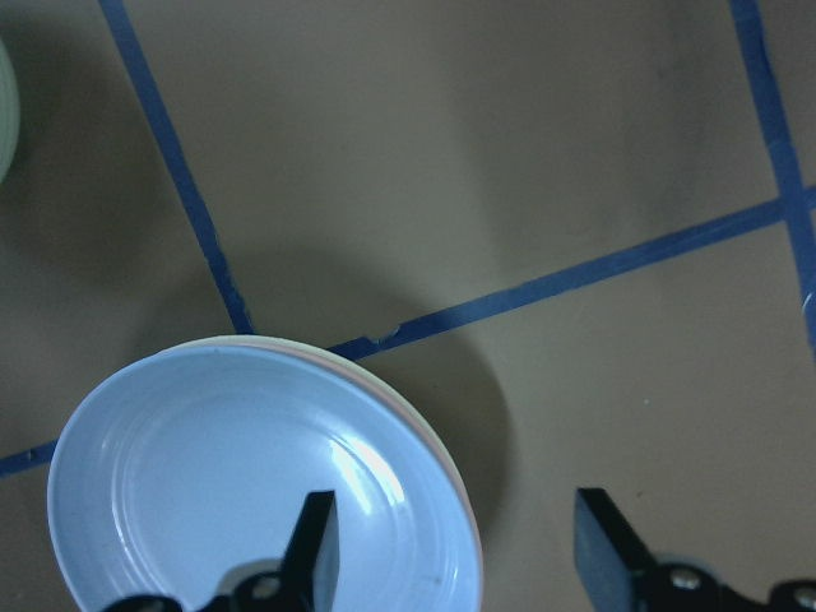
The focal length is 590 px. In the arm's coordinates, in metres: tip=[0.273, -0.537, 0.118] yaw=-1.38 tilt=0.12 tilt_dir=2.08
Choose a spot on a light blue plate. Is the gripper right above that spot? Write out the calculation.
Light blue plate: pixel (191, 458)
Going straight down, the gripper lands at: (465, 391)
Error right in the picture ~ -0.133 m
Error up in the picture ~ -0.032 m
Picture right, in the arm's axes = (cos(yaw), sin(yaw)) = (cos(-1.38), sin(-1.38)) = (0.190, -0.982)
Picture up, in the arm's axes = (-sin(yaw), cos(yaw)) = (0.982, 0.190)
Move = error right * picture right + error up * picture up = -0.133 * (0.190, -0.982) + (-0.032) * (0.982, 0.190) = (-0.057, 0.125) m
New position = tip + move = (0.273, -0.537) + (-0.057, 0.125) = (0.216, -0.412) m
Distance to move = sqrt((-0.057)**2 + 0.125**2) = 0.137 m
Lined up (within 0.02 m)? 0.137 >= 0.02, so no
